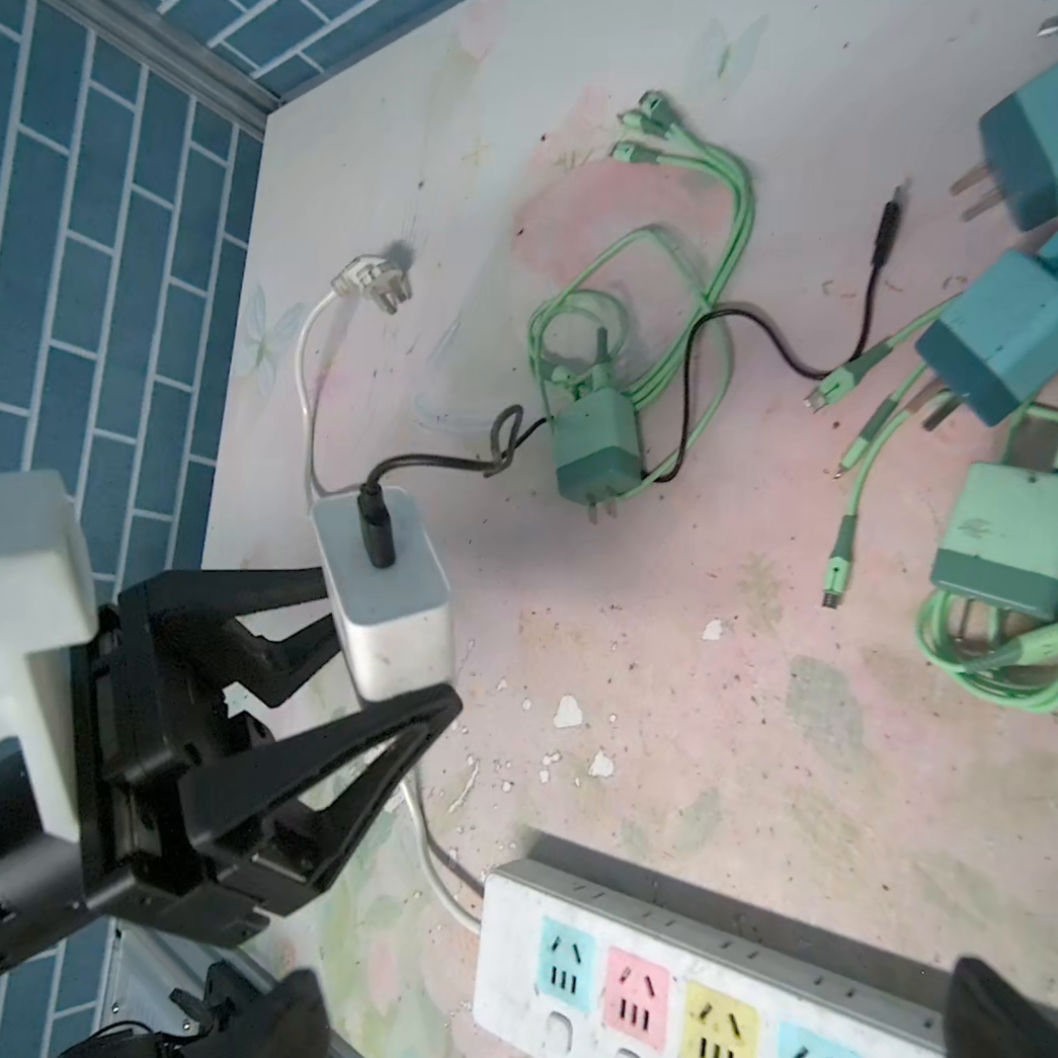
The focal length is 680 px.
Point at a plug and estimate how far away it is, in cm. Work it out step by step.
Position in the image: (1009, 333)
Endpoints: (966, 290), (1049, 381)
Span in the image = sqrt((1049 - 966)**2 + (381 - 290)**2) = 123 px
Real span ~ 4.3 cm
Depth = focal length * real span / span in the image = 680 * 4.3 / 123 = 23.8 cm
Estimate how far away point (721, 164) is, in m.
0.356
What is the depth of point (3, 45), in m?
0.562
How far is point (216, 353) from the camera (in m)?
0.715
